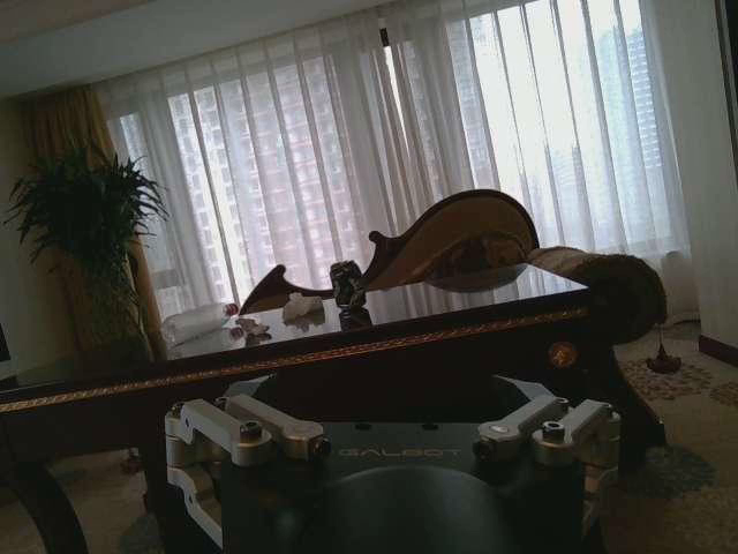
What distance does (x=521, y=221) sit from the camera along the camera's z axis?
223.3cm

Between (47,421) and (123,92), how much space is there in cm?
287.7

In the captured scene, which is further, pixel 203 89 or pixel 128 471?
pixel 203 89

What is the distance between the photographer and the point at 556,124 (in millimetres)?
2767

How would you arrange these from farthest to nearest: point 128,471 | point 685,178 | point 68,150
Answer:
1. point 68,150
2. point 685,178
3. point 128,471

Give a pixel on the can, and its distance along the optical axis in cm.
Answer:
[346, 285], 92.2 cm

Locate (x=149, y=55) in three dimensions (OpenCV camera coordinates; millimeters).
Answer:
(-1272, -1332, 2665)

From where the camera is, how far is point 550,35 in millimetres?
2723

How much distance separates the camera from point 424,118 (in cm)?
286.7

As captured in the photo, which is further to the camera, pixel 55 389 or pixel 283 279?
pixel 283 279

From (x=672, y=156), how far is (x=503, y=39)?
1260 mm

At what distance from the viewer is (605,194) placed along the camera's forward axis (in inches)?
108.80

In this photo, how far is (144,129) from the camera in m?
3.061

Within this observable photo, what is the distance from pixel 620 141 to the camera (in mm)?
2728

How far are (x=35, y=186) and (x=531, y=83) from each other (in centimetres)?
284.5

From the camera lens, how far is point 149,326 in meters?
3.041

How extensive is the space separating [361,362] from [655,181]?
280.2 cm

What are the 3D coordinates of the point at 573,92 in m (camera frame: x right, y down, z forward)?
(1.288, -1.141, 2.735)
